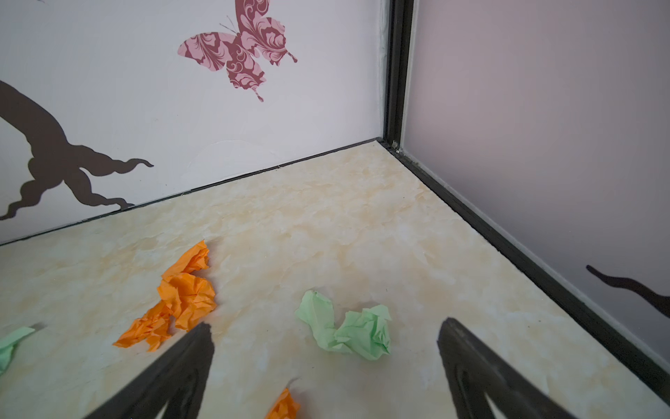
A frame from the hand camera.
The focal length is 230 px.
Q1. Suppose the orange scrap at [185, 293] is dragged straight away from the green scrap at [365, 333]. Which way does it move in the camera's view, left or right?
A1. Left

Q2. If we want the orange scrap at [185, 293] and the green scrap at [365, 333] less likely to touch, which way should the orange scrap at [185, 293] be nudged sideways in the picture, left or right?
A2. Left

